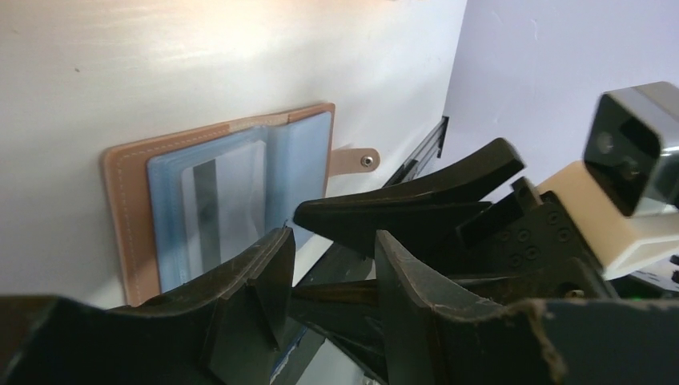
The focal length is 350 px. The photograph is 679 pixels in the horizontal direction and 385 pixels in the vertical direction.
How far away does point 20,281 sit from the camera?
0.104 meters

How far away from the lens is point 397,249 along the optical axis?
11.3cm

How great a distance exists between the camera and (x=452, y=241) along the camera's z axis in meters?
0.198

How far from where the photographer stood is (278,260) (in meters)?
0.115

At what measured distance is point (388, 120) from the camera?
1.240ft

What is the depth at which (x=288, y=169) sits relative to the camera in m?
0.215

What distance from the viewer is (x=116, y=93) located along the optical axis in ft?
0.369

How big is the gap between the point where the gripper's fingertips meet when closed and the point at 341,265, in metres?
0.236

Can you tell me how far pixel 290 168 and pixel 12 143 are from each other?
13.6 centimetres

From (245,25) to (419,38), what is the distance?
0.944ft

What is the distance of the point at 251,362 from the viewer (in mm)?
86

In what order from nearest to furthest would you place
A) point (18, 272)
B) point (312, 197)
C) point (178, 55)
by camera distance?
1. point (18, 272)
2. point (178, 55)
3. point (312, 197)

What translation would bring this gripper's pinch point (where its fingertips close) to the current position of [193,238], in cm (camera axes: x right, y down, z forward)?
(-6.5, 0.3, 1.0)

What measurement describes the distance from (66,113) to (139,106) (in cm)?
2.3

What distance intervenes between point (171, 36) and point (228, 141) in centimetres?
5.2

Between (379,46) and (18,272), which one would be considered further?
(379,46)

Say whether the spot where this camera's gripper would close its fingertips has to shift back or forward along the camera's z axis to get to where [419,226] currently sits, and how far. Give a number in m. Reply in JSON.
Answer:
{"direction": "forward", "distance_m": 0.046}

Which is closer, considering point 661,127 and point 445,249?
point 661,127

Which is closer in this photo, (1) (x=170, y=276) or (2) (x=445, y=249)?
(1) (x=170, y=276)

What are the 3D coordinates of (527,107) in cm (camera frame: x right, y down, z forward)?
(33.6, -16.3, 63.4)

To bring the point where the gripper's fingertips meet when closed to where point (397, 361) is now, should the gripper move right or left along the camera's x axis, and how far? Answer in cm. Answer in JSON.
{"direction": "right", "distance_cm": 1.7}

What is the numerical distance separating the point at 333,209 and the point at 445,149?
0.612m

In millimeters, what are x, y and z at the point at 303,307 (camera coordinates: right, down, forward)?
(-18, 48, 149)

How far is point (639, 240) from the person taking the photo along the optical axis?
127mm

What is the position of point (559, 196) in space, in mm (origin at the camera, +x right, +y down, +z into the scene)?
(100, 0, 160)

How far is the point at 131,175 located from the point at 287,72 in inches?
3.99

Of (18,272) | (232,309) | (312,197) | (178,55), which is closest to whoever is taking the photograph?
(232,309)
